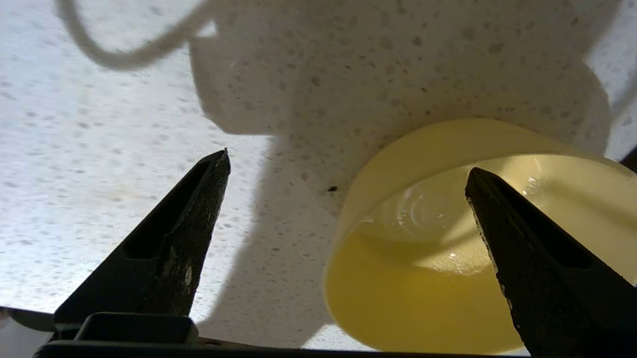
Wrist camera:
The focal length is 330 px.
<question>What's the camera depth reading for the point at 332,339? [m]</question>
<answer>0.256 meters</answer>
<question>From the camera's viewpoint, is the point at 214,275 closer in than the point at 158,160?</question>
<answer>no</answer>
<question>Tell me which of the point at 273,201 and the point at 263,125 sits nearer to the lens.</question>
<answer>the point at 263,125</answer>
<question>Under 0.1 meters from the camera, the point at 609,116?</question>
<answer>no</answer>
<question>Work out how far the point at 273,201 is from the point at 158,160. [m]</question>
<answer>0.063 meters</answer>
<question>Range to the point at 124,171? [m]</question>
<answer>0.168 meters</answer>
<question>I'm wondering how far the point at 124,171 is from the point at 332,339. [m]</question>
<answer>0.193 meters</answer>
